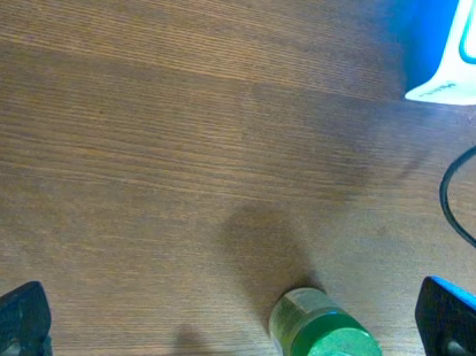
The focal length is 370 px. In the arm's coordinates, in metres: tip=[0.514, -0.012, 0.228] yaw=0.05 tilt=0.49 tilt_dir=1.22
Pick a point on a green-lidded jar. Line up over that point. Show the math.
Green-lidded jar: at (327, 338)
Spot straight below the gripper: (179, 203)
Gap right in the picture ≈ 0.103 m
Gap up in the picture ≈ -0.091 m
Picture right, in the arm's axes = (cos(yaw), sin(yaw)) = (cos(0.05), sin(0.05)) = (0.999, 0.050)
Picture up, in the arm's axes = (-sin(yaw), cos(yaw)) = (-0.050, 0.999)
Move = gap right × picture right + gap up × picture up = 0.103 × (0.999, 0.050) + (-0.091) × (-0.050, 0.999) = (0.107, -0.086) m
Goal = tip + move = (0.514, -0.012) + (0.107, -0.086) = (0.621, -0.098) m
Distance to move = √(0.107² + (-0.086)²) = 0.137 m
Lined up already (within 0.02 m)? 0.137 ≥ 0.02, so no
